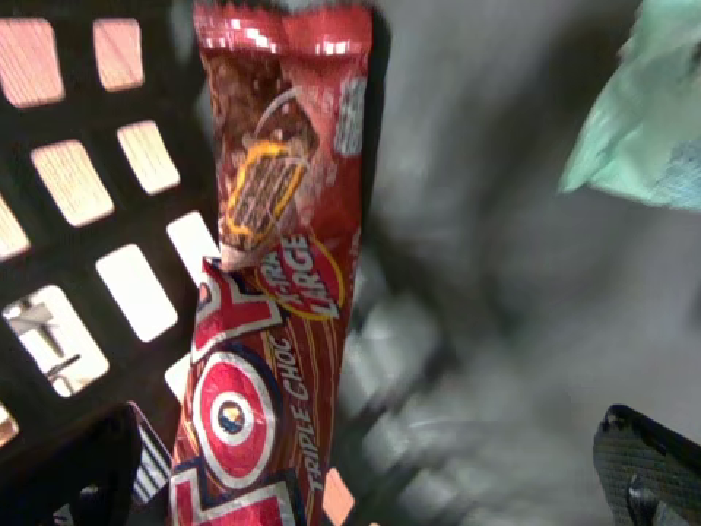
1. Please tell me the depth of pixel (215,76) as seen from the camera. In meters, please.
Roughly 0.127 m.
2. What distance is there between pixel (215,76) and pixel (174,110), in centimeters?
Roughly 2.1 cm.
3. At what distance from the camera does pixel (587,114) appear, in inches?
Roughly 4.1 in.
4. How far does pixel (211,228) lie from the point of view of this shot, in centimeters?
Roughly 14.8 cm.
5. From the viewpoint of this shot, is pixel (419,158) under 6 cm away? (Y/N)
N.
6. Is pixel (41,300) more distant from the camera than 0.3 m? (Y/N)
N.
